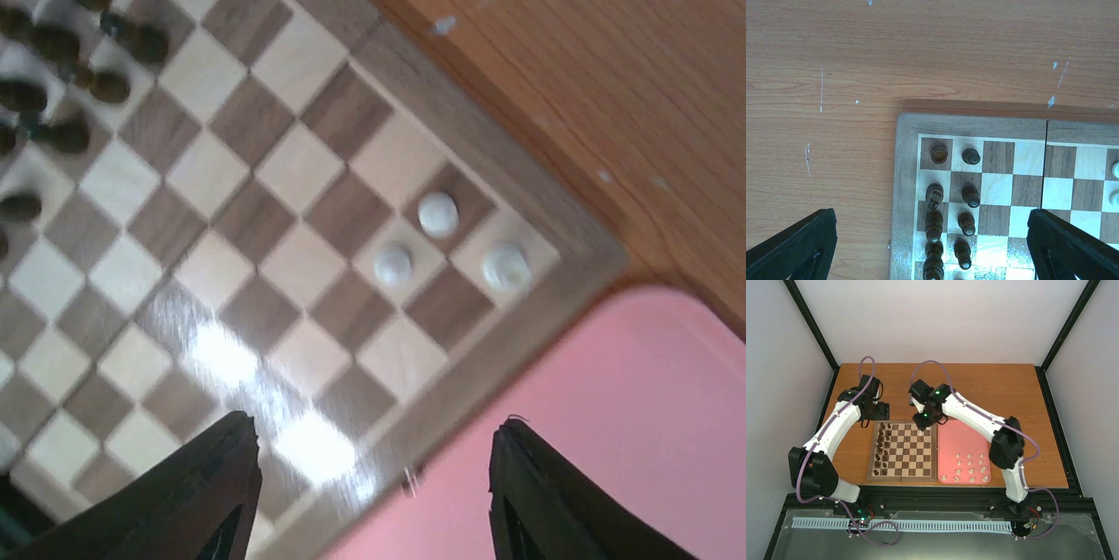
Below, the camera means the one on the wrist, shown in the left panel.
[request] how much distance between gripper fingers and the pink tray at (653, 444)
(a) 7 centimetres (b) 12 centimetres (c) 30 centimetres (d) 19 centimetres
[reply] (d) 19 centimetres
